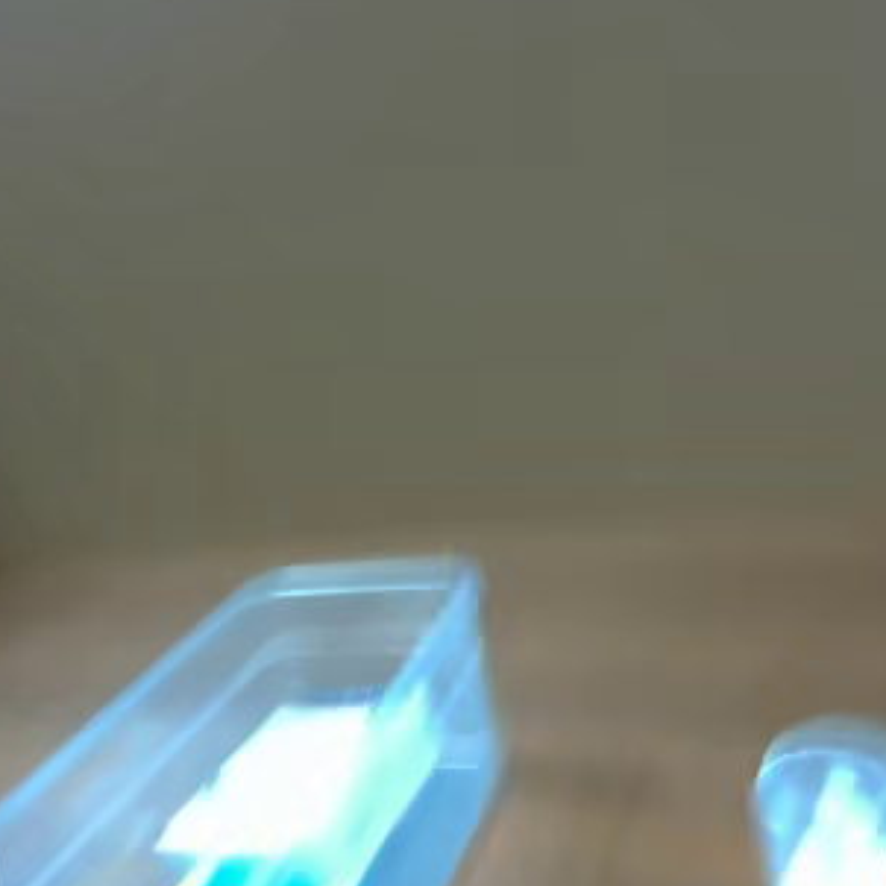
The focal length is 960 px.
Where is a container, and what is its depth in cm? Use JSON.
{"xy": [227, 846], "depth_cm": 37.3}
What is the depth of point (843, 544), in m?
0.555
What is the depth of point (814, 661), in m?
0.455
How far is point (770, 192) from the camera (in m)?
0.525
